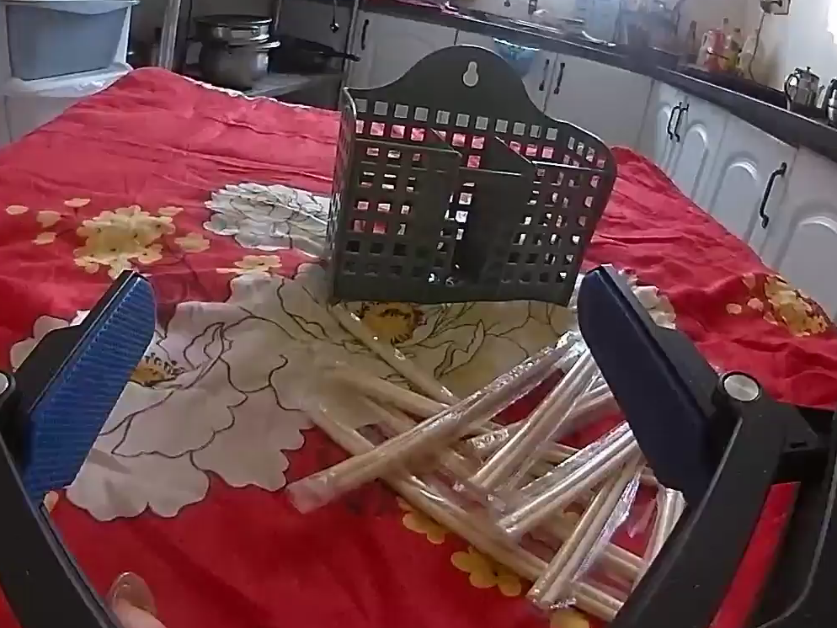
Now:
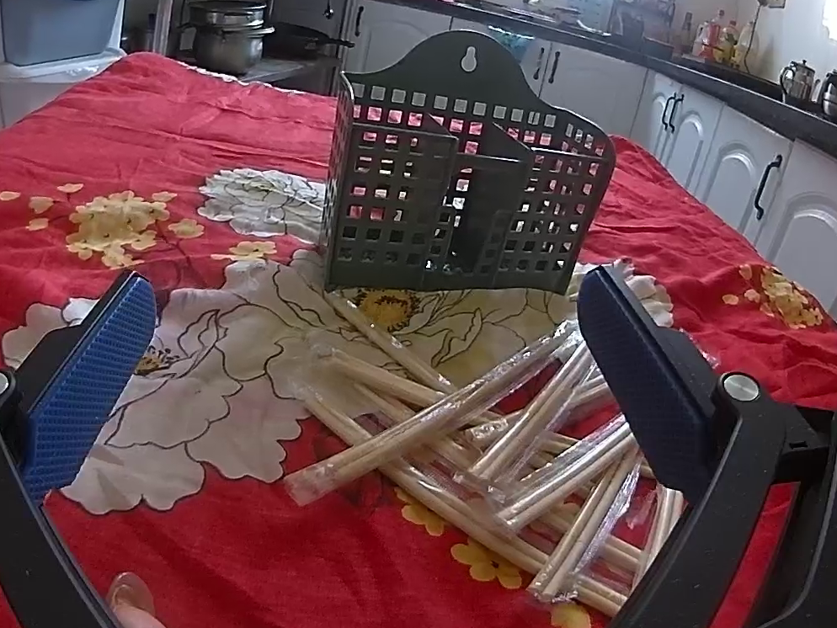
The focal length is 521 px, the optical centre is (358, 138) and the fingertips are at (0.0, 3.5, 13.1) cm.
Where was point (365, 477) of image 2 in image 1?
[367, 486]
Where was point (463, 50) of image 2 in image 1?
[465, 65]
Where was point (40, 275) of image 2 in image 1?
[49, 288]
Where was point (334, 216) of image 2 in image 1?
[338, 230]
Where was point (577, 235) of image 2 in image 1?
[579, 247]
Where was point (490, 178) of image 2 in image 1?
[492, 191]
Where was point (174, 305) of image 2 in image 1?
[180, 317]
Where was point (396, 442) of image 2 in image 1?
[398, 451]
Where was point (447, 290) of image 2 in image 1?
[450, 303]
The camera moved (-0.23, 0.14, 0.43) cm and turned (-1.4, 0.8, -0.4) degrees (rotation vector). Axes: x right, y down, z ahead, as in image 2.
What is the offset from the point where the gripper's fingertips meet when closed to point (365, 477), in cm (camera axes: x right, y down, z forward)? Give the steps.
Match in image 1: (367, 486)
Lens distortion: too large to triangulate
Depth by eye ≈ 17.2 cm
Right of the camera ≈ 0.3 cm
Down from the camera ≈ 13.2 cm
Offset = (right, down, depth) - fingertips = (0.3, 13.2, 17.2) - (0.0, 3.5, 13.1) = (0.3, 9.7, 4.1) cm
Would the fingertips close on that exact spot? no
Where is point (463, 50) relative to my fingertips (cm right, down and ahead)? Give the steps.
Match in image 1: (465, 65)
Lens distortion: small
With the camera's turn undone = (465, 65) rotated by (1.4, -0.8, 0.4) degrees = (458, 53)
Shift in x = 458 - 463 = -5 px, too small to triangulate
Depth by eye ≈ 35.0 cm
Right of the camera ≈ 7.2 cm
Down from the camera ≈ -6.1 cm
Offset = (right, down, depth) - fingertips = (7.2, -6.1, 35.0) - (0.0, 3.5, 13.1) = (7.2, -9.6, 21.9) cm
Would the fingertips close on that exact spot? no
